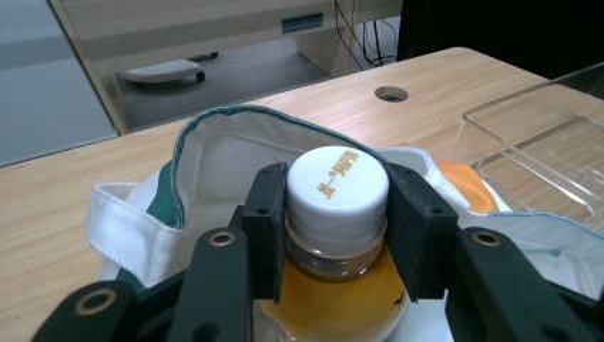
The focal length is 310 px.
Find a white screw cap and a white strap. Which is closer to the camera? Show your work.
White screw cap: at (336, 175), depth ≈ 8.3 cm
White strap: at (118, 223), depth ≈ 13.4 cm
Comparison: 8.3 < 13.4
Closer: white screw cap
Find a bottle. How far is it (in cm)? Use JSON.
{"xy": [345, 299], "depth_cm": 8.1}
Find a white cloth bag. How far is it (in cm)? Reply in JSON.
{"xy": [150, 217], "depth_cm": 12.7}
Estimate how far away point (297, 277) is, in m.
0.085
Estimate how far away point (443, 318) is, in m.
0.167
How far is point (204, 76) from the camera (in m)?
1.787
